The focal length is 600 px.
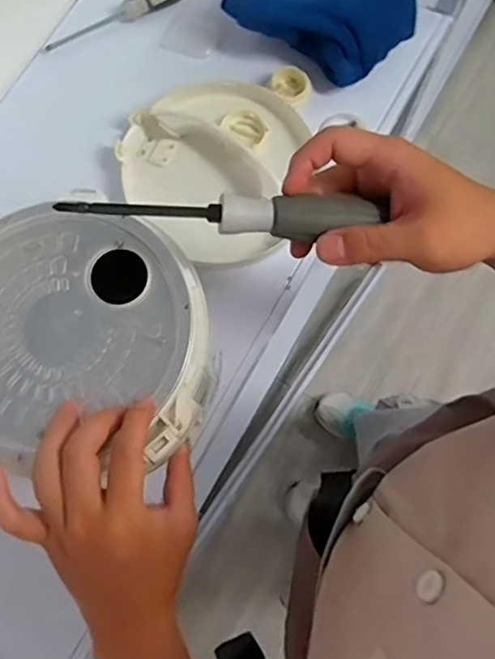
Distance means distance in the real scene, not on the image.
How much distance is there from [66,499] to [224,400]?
9.38 inches

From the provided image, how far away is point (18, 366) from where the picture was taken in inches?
16.65

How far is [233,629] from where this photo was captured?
1.370 metres

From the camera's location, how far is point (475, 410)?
2.028 feet

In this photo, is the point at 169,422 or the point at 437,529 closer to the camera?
the point at 437,529

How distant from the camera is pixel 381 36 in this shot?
2.078ft

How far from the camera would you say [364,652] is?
320 millimetres

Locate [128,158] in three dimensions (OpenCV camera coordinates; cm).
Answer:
(-12.9, -18.6, 64.1)

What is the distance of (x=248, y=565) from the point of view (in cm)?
144.1

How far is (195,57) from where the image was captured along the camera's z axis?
27.63 inches

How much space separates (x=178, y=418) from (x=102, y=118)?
48.8 centimetres

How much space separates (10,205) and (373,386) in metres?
0.980

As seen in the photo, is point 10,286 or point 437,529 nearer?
point 437,529

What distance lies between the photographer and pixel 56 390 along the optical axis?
0.419 m

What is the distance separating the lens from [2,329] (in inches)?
16.86

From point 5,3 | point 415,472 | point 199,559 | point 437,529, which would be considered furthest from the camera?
point 199,559

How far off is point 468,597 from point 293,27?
56.5 centimetres

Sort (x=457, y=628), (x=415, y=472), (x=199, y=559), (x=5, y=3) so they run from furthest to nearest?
(x=199, y=559) > (x=5, y=3) > (x=415, y=472) > (x=457, y=628)

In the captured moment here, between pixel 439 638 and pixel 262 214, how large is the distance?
0.775 ft

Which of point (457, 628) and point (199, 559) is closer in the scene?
point (457, 628)

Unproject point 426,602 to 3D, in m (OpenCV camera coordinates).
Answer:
(0.087, 0.133, 0.300)

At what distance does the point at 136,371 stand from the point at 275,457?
1153 millimetres

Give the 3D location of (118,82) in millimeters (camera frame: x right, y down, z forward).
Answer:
(-159, -305, 729)
